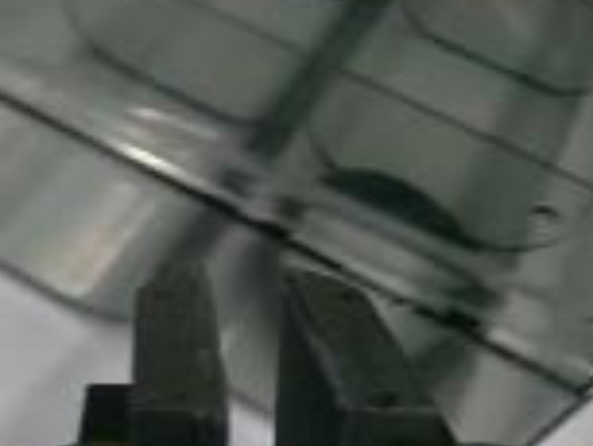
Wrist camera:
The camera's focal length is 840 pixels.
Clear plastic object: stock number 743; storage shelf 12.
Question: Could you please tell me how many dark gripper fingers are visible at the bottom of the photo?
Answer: Two fingers

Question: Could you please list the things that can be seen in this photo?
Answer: There are two dark gripper fingers, a clear plastic container-like object with rounded edges, and a pale surface.

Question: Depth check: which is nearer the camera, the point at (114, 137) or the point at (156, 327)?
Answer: The point at (156, 327)

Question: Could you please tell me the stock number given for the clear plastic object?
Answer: The stock number given for the clear plastic object is 743.

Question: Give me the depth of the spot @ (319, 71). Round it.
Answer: Around 18 centimetres

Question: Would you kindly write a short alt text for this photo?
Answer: Robot gripper near a clear plastic container

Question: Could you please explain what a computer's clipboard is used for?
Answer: A clipboard temporarily holds copied or cut content so that it can be pasted somewhere else.

